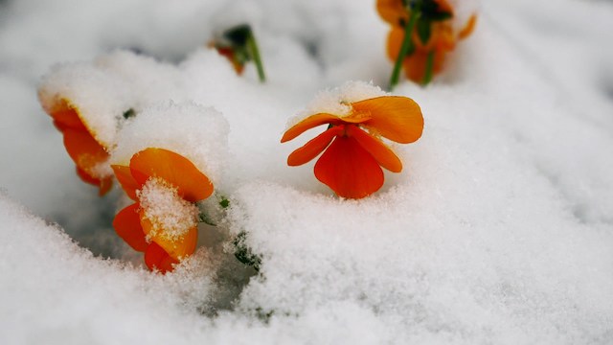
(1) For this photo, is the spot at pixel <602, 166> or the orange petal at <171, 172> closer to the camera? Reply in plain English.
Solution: From the camera's viewpoint, the closer of the spot at pixel <602, 166> and the orange petal at <171, 172> is the orange petal at <171, 172>.
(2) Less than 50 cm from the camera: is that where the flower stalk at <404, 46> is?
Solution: yes
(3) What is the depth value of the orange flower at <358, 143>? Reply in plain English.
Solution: The distance between the lens and the orange flower at <358, 143> is 27.5 cm.
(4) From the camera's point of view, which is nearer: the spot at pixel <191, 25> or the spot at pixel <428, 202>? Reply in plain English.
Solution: The nearer to the camera, of the spot at pixel <191, 25> and the spot at pixel <428, 202>, is the spot at pixel <428, 202>.
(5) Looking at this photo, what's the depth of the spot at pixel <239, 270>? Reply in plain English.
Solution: Measured from the camera, the spot at pixel <239, 270> is 28.0 cm away.
